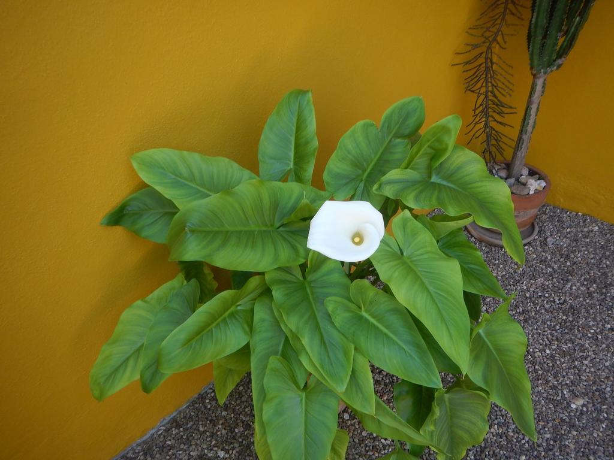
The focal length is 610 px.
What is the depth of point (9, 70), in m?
1.078
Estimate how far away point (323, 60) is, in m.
1.471
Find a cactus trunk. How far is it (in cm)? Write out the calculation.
Pixel: (527, 125)
Edge pixels: (514, 178), (541, 73)
Apparent span = sqrt((541 - 514)^2 + (178 - 73)^2) = 108 px
True span ≈ 32.9 cm
Depth = focal length * true span / apparent span = 610 * 32.9 / 108 = 185.8 cm
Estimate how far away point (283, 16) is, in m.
1.344
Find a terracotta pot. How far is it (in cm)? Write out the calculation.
Pixel: (520, 214)
Edge pixels: (484, 242), (551, 184)
Apparent span = sqrt((551 - 484)^2 + (242 - 184)^2) = 89 px
True span ≈ 28.6 cm
Depth = focal length * true span / apparent span = 610 * 28.6 / 89 = 196.0 cm
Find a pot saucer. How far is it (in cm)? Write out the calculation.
Pixel: (497, 236)
Edge pixels: (466, 230), (536, 234)
Apparent span = sqrt((536 - 466)^2 + (234 - 230)^2) = 70 px
True span ≈ 23.1 cm
Depth = focal length * true span / apparent span = 610 * 23.1 / 70 = 201.3 cm
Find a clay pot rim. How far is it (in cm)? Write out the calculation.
Pixel: (538, 191)
Edge pixels: (501, 162), (548, 190)
Apparent span = sqrt((548 - 501)^2 + (190 - 162)^2) = 55 px
True span ≈ 18.1 cm
Depth = focal length * true span / apparent span = 610 * 18.1 / 55 = 200.7 cm
